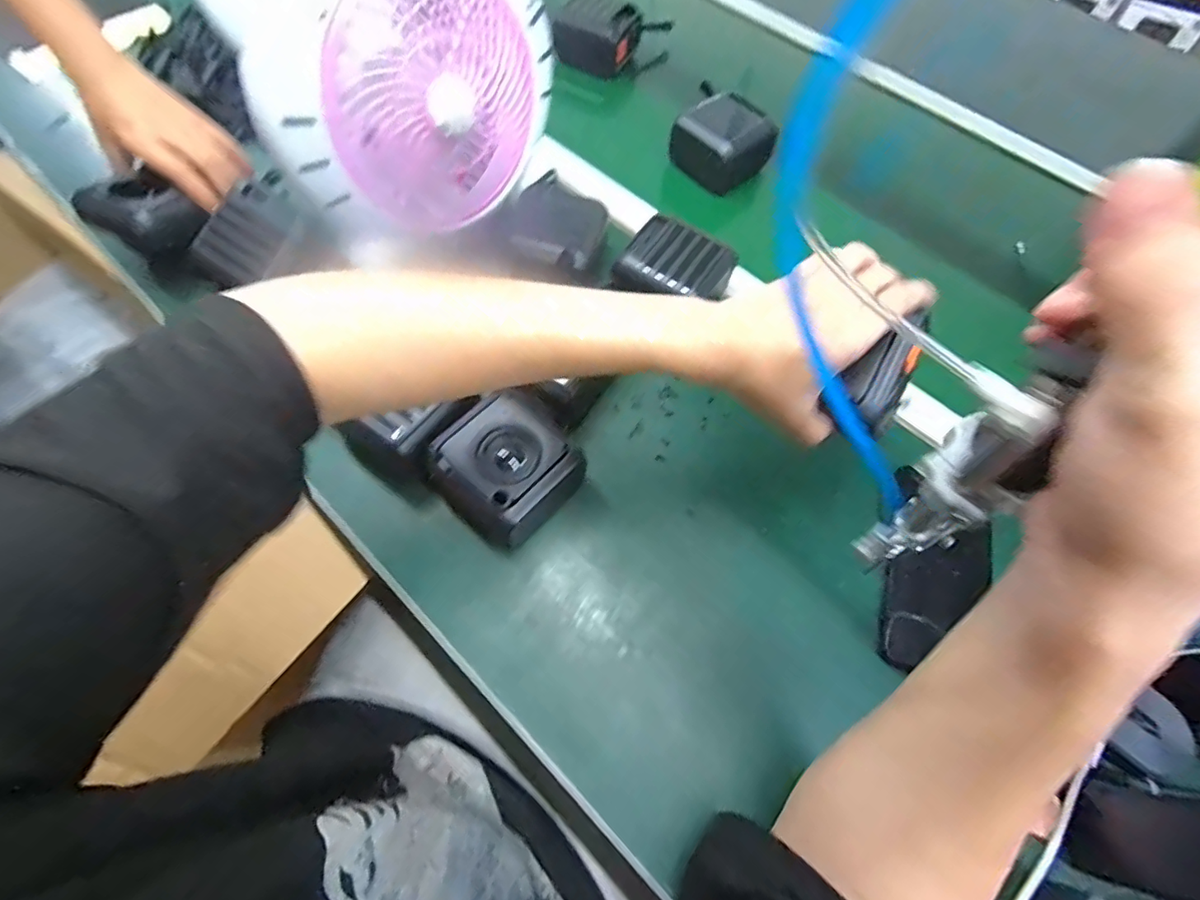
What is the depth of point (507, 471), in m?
0.372
